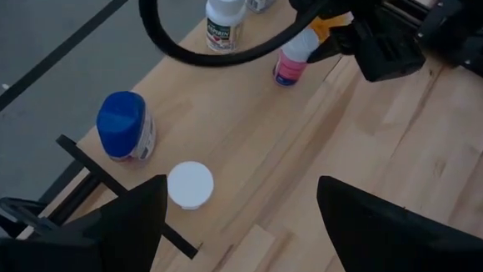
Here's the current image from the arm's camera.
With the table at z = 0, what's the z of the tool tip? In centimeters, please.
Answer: 36.5
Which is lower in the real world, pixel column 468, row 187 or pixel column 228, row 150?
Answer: pixel column 468, row 187
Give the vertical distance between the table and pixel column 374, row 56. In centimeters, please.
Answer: 29.7
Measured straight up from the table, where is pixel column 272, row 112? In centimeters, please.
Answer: 14.8
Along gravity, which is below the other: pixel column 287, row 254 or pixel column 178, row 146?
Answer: pixel column 287, row 254
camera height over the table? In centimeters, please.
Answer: 47.4
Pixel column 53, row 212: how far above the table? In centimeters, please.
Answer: 2.0
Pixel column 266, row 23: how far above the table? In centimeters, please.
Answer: 14.9
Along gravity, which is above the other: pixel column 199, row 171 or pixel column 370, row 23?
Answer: pixel column 370, row 23
